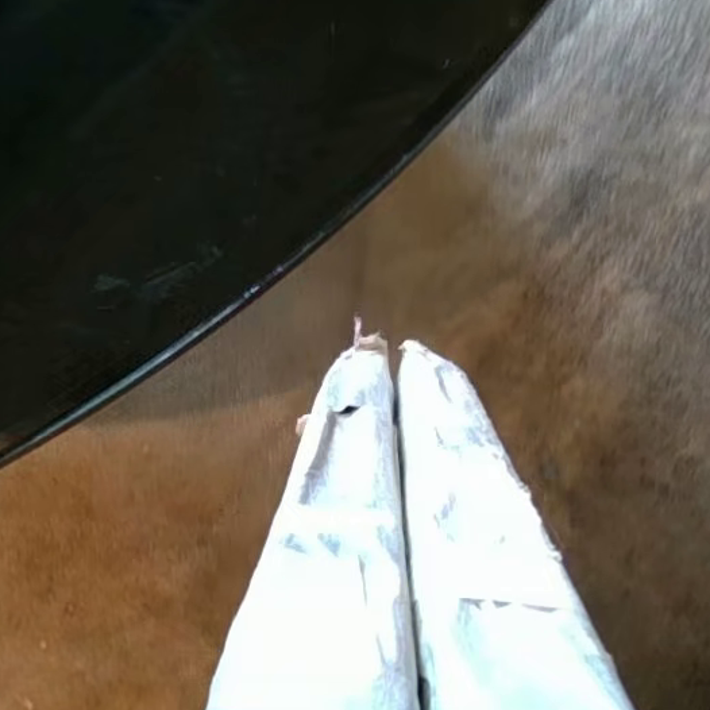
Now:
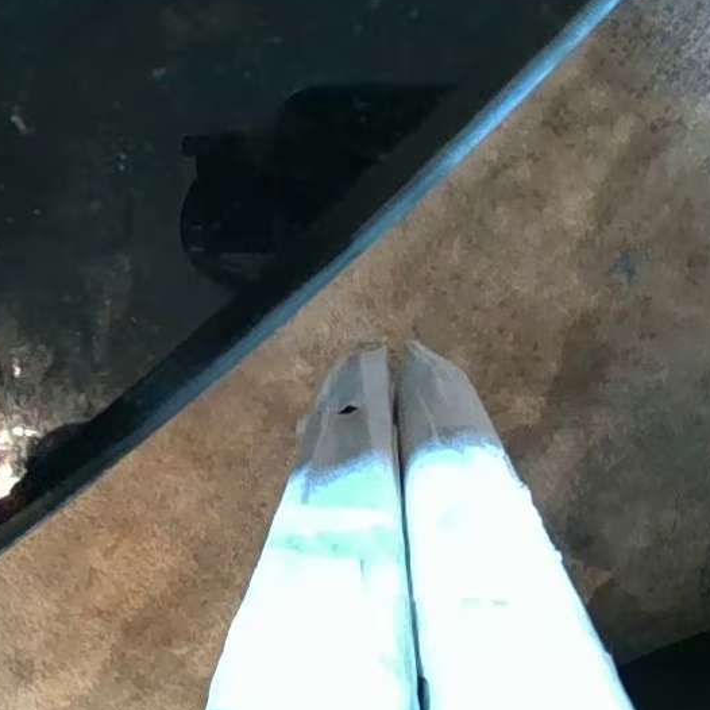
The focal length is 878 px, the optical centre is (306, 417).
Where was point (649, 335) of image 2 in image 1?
[577, 521]
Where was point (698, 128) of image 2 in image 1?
[595, 364]
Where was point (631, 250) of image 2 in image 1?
[554, 454]
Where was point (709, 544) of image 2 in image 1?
[652, 706]
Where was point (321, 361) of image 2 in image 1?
hidden
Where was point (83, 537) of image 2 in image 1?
[101, 701]
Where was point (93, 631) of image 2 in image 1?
out of view
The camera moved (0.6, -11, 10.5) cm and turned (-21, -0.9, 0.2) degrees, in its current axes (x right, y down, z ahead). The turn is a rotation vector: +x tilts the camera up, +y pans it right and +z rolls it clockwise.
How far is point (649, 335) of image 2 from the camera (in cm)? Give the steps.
Same point in image 1: (577, 521)
Lens distortion: small
With the camera's turn undone = (577, 521) rotated by (21, 0.9, -0.2) degrees = (599, 193)
Shift in y = 193 - 335 = -142 px
Pixels from centre = 193 - 417 = -224 px
Depth = (focal length * move down - pixels from centre * move ahead) / shift = (878 * (-11) - (-224) * 10.5) / (-142) = (-9658 - (-2352)) / (-142) = -7306 / (-142) = 51.5 cm
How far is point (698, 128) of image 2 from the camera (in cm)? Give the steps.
Same point in image 1: (595, 364)
Lens distortion: small
With the camera's turn undone = (595, 364) rotated by (21, 0.9, -0.2) degrees = (639, 15)
Shift in y = 15 - 128 = -113 px
Pixels from centre = 15 - 417 = -402 px
Depth = (focal length * move down - pixels from centre * move ahead) / shift = (878 * (-11) - (-402) * 10.5) / (-113) = (-9658 - (-4221)) / (-113) = -5437 / (-113) = 48.1 cm
